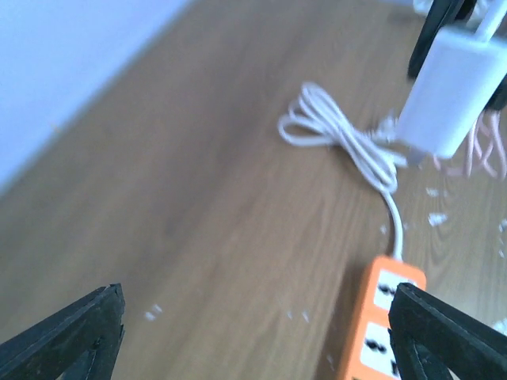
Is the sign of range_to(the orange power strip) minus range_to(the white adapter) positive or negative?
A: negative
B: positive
B
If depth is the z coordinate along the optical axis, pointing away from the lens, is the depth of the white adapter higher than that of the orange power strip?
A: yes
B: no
B
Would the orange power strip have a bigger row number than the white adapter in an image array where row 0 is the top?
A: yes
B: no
A
